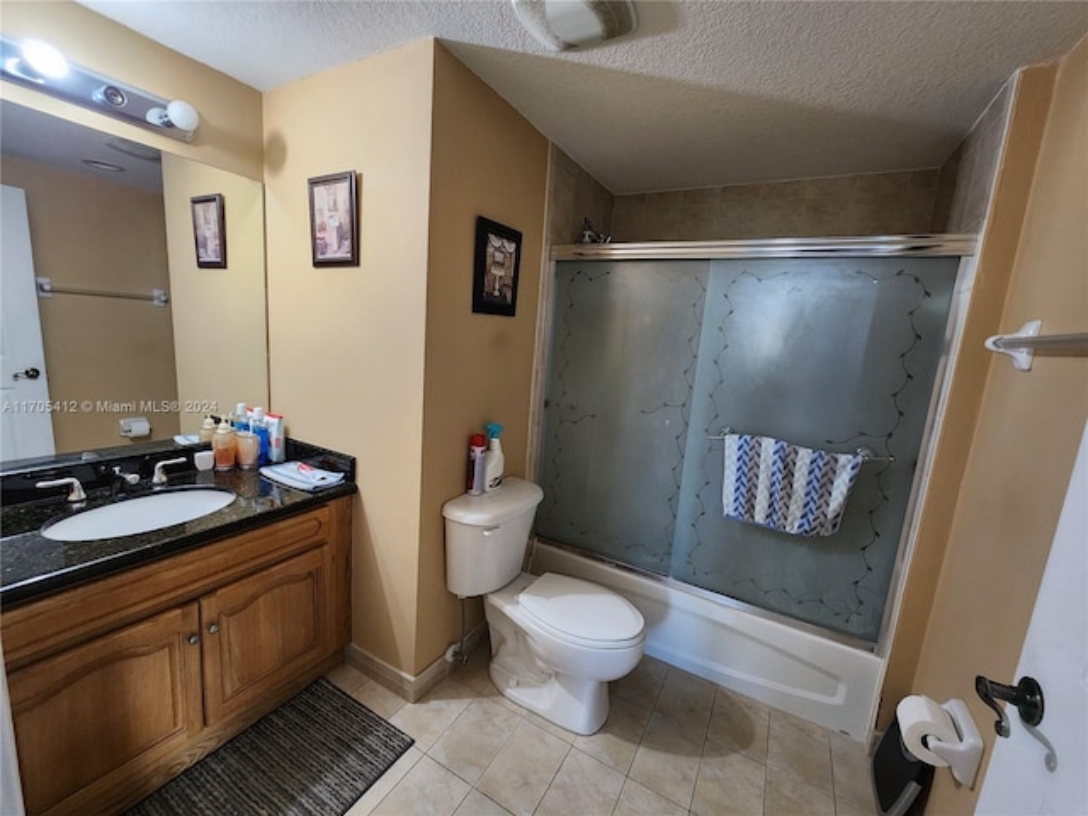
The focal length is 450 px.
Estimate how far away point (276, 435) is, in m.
1.75
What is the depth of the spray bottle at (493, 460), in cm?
173.2
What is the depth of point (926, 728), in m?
1.06
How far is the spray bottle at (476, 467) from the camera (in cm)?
168.4
